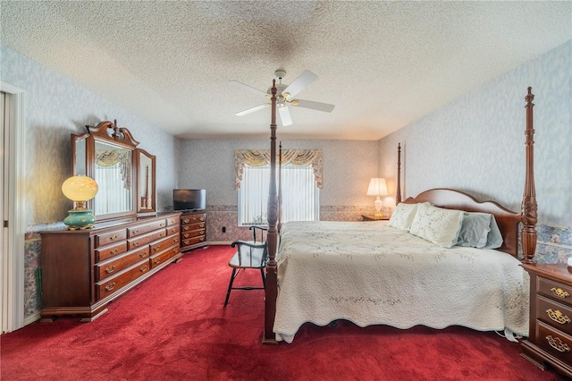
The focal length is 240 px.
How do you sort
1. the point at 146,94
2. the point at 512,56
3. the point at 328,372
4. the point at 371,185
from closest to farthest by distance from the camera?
the point at 328,372
the point at 512,56
the point at 146,94
the point at 371,185

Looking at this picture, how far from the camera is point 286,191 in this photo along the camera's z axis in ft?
17.1

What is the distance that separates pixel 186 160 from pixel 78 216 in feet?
9.82

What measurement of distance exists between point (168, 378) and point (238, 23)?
2.51 m

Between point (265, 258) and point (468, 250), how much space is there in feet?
6.27

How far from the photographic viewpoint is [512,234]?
6.95 ft

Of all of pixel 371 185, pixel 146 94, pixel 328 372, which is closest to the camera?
pixel 328 372

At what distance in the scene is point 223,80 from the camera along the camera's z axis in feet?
8.66

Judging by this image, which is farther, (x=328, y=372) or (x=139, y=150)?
(x=139, y=150)

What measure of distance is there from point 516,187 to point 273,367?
2642 mm

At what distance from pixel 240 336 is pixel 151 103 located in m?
3.22

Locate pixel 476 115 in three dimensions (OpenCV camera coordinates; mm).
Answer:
(2150, -841, 2652)

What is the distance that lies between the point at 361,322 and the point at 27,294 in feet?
9.59

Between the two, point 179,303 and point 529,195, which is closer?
point 529,195

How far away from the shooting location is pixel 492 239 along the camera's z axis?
2211mm

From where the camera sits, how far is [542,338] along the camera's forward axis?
62.1 inches

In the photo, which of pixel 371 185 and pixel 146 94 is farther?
pixel 371 185

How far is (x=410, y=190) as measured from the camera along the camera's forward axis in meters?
3.97

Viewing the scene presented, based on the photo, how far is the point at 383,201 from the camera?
481cm

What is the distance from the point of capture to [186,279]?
3.17 m

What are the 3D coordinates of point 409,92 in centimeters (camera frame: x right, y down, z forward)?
(154, -122, 293)

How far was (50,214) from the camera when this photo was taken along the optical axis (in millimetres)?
2299

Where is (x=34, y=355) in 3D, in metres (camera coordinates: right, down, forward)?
(-1.85, 1.21, 1.73)
